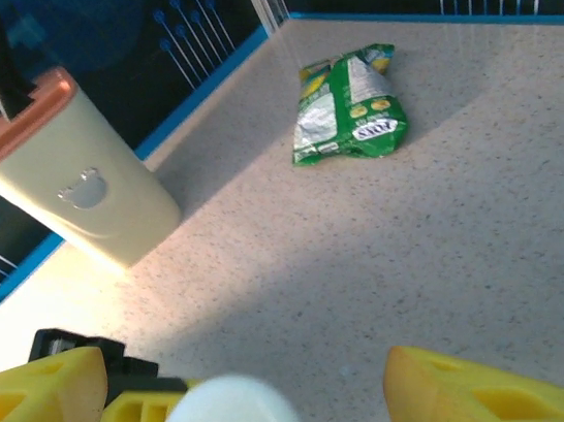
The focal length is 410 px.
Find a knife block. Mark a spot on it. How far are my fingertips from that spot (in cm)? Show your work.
Where the fingertips would meet: pixel (244, 367), depth ≈ 9.3 cm
Knife block: pixel (76, 187), depth ≈ 41.6 cm
Ahead = object depth − fingertip depth = 41.6 − 9.3 = 32.3 cm
Right of the fingertips ≈ -16.7 cm
Down from the fingertips ≈ -6.6 cm
Total distance = √(ahead² + right² + down²) = √(32.3² + (-16.7)² + (-6.6)²) = 37.0 cm
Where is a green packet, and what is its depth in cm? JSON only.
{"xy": [352, 120], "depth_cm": 43.7}
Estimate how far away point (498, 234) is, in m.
0.318
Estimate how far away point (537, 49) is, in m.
0.413
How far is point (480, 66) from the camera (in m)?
0.435
